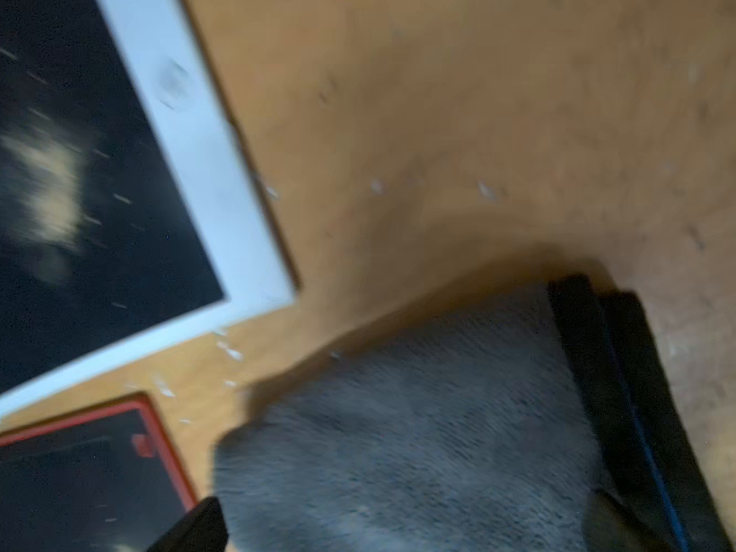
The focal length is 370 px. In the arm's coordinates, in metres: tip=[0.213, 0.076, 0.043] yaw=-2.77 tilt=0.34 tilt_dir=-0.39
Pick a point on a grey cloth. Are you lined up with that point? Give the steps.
Grey cloth: at (405, 486)
Where the gripper would land: (415, 448)
Gap right in the image ≈ -0.003 m
Gap up in the image ≈ -0.013 m
Image right, in the arm's axes = (cos(yaw), sin(yaw)) = (cos(-2.77), sin(-2.77)) = (-0.932, -0.363)
Image up, in the arm's axes = (-sin(yaw), cos(yaw)) = (0.363, -0.932)
Move = gap right × image right + gap up × image up = -0.003 × (-0.932, -0.363) + (-0.013) × (0.363, -0.932) = (-0.002, 0.013) m
Target = tip + move = (0.213, 0.076) + (-0.002, 0.013) = (0.211, 0.089) m
Length of the move = √((-0.002)² + 0.013²) = 0.013 m
Lined up (within 0.02 m)? 0.013 < 0.02, so yes
